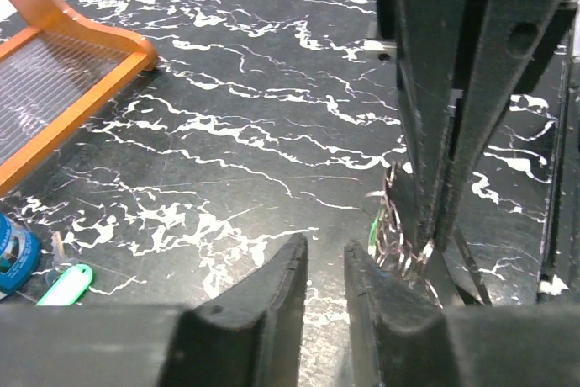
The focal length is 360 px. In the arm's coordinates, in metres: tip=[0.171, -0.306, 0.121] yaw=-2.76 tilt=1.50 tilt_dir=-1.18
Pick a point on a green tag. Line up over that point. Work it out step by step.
Green tag: at (73, 282)
Where the gripper would land: (336, 322)
Gap right in the image ≈ -0.190 m
Gap up in the image ≈ 0.030 m
Image right, in the arm's axes = (cos(yaw), sin(yaw)) = (cos(-2.76), sin(-2.76)) = (-0.928, -0.372)
Image up, in the arm's axes = (-sin(yaw), cos(yaw)) = (0.372, -0.928)
Move = gap right × image right + gap up × image up = -0.190 × (-0.928, -0.372) + 0.030 × (0.372, -0.928) = (0.187, 0.043) m
Goal = tip + move = (0.171, -0.306) + (0.187, 0.043) = (0.358, -0.263) m
Length of the move = √(0.187² + 0.043²) = 0.192 m
Already lined up (within 0.02 m)? 0.192 ≥ 0.02, so no
